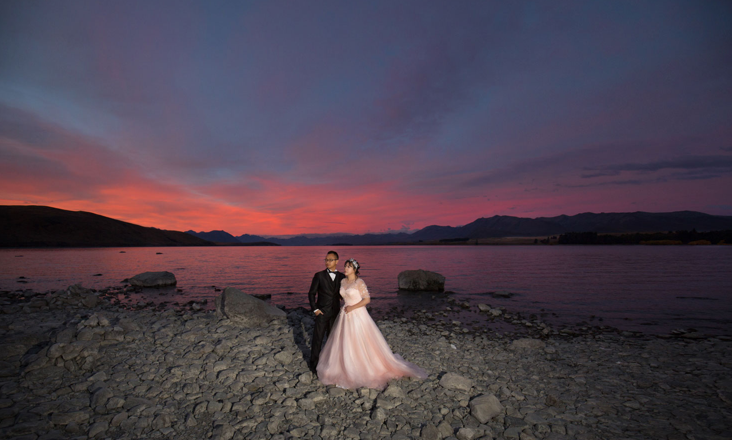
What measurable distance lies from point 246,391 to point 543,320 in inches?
690

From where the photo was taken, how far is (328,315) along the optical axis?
8.98 m

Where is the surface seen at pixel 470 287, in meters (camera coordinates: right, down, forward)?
(11.04, 7.15, 31.84)

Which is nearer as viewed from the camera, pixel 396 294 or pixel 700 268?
pixel 396 294

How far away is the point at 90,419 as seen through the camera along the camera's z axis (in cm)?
653

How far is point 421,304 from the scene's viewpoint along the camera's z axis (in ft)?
76.1

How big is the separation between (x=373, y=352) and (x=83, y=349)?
876cm

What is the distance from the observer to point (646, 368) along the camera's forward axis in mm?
10251

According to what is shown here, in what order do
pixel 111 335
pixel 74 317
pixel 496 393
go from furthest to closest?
pixel 74 317
pixel 111 335
pixel 496 393

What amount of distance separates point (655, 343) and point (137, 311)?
93.4 feet

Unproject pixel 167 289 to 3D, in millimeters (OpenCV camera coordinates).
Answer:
(-19697, 6985, 29992)

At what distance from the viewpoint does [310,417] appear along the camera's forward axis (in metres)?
6.80

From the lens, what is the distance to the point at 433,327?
15923mm

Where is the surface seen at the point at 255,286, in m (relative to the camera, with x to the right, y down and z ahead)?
(-11.99, 7.32, 32.82)

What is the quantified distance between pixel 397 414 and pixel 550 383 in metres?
5.16

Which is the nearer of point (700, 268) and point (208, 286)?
point (208, 286)

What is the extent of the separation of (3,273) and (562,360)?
206 ft

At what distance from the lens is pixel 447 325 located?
16681 millimetres

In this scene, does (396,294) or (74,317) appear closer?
(74,317)

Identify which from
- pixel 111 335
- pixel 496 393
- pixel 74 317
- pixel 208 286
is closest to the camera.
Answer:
pixel 496 393

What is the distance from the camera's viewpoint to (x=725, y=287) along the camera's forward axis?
3058 centimetres

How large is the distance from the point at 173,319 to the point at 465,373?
14.3 meters

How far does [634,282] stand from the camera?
1345 inches
